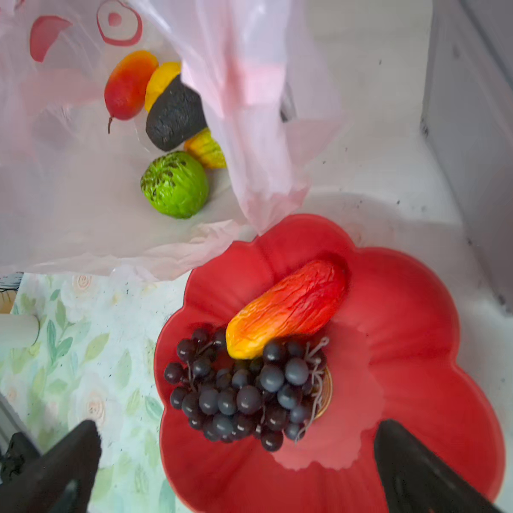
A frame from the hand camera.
sideways and up-down TCP shift to the red-yellow mango near column 128, row 86	Left by 13.6 centimetres and up by 11.5 centimetres.
tool tip to the red-yellow mango near column 128, row 86 along axis	33.7 centimetres.
